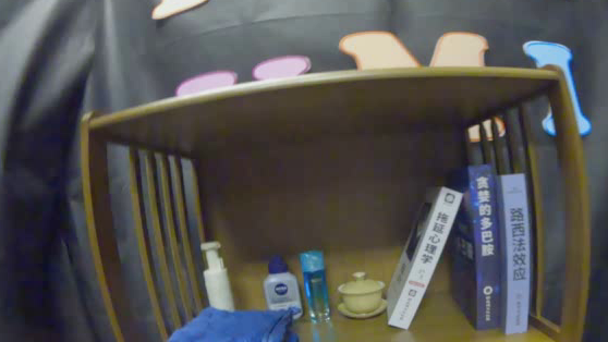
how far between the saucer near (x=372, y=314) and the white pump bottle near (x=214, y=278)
279 mm.

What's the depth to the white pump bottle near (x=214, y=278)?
571 mm.

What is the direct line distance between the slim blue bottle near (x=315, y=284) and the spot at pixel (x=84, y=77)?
806 mm.

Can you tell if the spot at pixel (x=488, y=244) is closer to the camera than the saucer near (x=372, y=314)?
Yes.

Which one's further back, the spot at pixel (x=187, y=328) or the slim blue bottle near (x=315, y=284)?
The slim blue bottle near (x=315, y=284).

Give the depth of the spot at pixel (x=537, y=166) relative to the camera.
409 mm.

